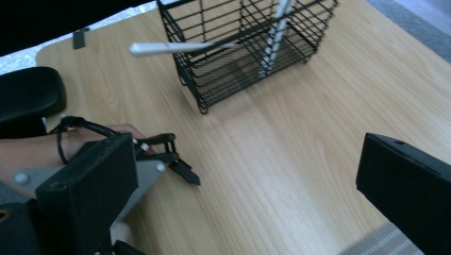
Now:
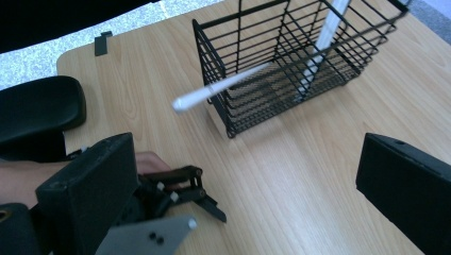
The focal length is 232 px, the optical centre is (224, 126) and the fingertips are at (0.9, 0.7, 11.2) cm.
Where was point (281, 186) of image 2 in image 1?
[250, 152]
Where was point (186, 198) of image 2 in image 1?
[160, 159]
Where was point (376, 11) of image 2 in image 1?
out of view
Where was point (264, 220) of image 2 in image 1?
[235, 183]
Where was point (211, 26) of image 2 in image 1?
[175, 6]
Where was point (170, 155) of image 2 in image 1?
[148, 132]
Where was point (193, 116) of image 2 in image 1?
[168, 98]
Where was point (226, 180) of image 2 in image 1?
[199, 151]
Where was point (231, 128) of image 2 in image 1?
[200, 100]
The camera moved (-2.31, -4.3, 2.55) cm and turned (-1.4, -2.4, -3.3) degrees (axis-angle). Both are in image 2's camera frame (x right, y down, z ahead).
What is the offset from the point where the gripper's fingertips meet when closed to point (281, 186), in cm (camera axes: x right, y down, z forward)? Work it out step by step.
Same point in image 1: (250, 152)
Lens distortion: small
With the camera's turn undone = (250, 152) rotated by (1.4, 2.4, 3.3) degrees = (258, 148)
Disparity in y = 148 - 186 = -38 px
Pixels from centre = 148 - 126 = 22 px
Depth = (focal length · move down - pixels from centre · move ahead) / disparity = (232 · (-4.3) - 22 · 2.55) / (-38) = (-997.6 - 56.1) / (-38) = -1053.7 / (-38) = 27.7 cm
Right of the camera = (x - centre x) · depth / focal length = (281 - 224) · 27.7 / 232 = 6.8 cm
Down from the camera = (y - centre y) · depth / focal length = (186 - 126) · 27.7 / 232 = 7.2 cm
Offset = (right, down, depth) - fingertips = (6.8, 7.2, 27.7) - (0.9, 0.7, 11.2) = (5.9, 6.5, 16.5) cm
Is that point where the fingertips would close? no
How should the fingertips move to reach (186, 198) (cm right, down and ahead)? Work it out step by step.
Same point in image 1: (160, 159)
Lens distortion: small
With the camera's turn undone = (160, 159) rotated by (1.4, 2.4, 3.3) degrees = (169, 150)
Disparity in y = 150 - 198 = -48 px
Pixels from centre = 150 - 126 = 24 px
Depth = (focal length · move down - pixels from centre · move ahead) / disparity = (232 · (-4.3) - 24 · 2.55) / (-48) = (-997.6 - 61.2) / (-48) = -1058.8 / (-48) = 22.1 cm
Right of the camera = (x - centre x) · depth / focal length = (186 - 224) · 22.1 / 232 = -3.6 cm
Down from the camera = (y - centre y) · depth / focal length = (198 - 126) · 22.1 / 232 = 6.9 cm
Offset = (right, down, depth) - fingertips = (-3.6, 6.9, 22.1) - (0.9, 0.7, 11.2) = (-4.5, 6.2, 10.9) cm
Is that point where the fingertips would close? no
